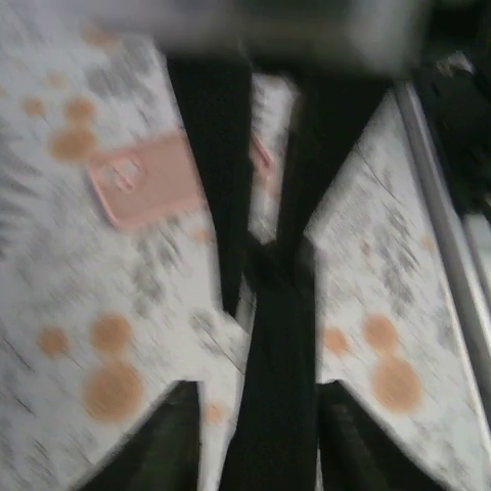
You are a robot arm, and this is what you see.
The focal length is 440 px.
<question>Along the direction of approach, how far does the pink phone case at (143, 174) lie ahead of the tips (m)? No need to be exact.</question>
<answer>0.30 m.</answer>
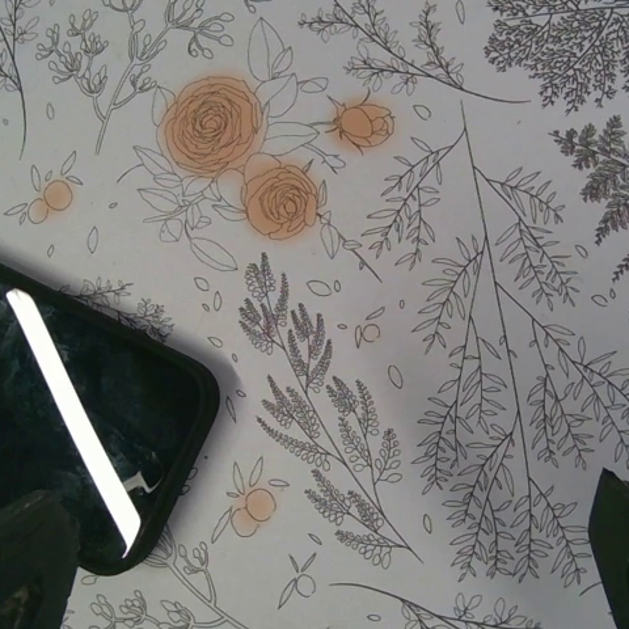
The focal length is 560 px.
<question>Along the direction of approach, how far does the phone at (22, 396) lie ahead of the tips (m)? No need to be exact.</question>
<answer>0.09 m.</answer>
